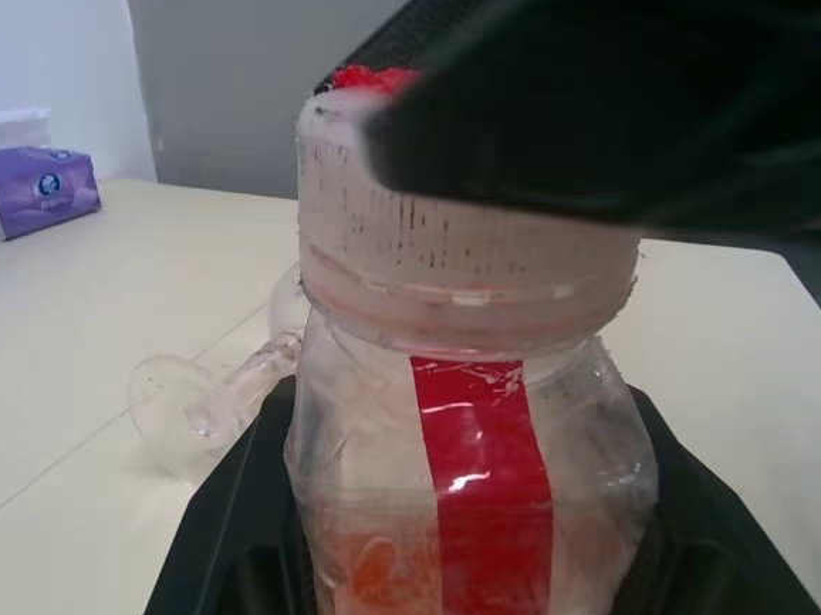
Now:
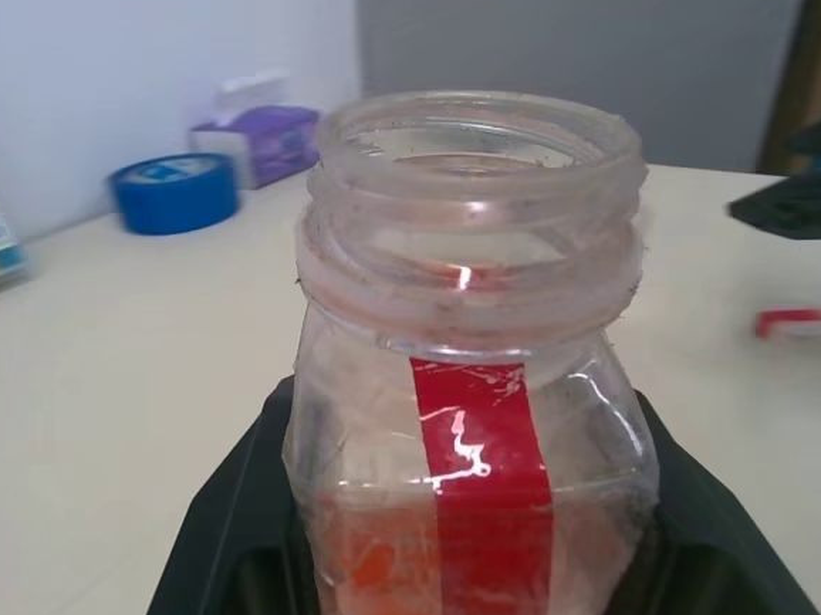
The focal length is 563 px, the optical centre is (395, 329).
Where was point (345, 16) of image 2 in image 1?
[122, 57]
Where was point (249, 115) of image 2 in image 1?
out of view
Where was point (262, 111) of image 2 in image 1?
[13, 153]
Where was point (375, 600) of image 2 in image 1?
moved
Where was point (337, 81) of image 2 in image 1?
[116, 124]
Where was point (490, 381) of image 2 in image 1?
moved
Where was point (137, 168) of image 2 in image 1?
out of view
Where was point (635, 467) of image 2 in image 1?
on the gripper
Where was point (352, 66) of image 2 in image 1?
[134, 109]
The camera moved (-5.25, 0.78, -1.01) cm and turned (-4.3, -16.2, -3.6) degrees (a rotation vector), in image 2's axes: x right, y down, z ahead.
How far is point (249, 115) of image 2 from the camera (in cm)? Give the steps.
In image 1: out of view, so can't triangulate
Depth ≈ 62.2 cm
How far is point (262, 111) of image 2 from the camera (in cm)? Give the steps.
In image 1: (13, 153)
Lens distortion: too large to triangulate
Depth ≈ 63.3 cm
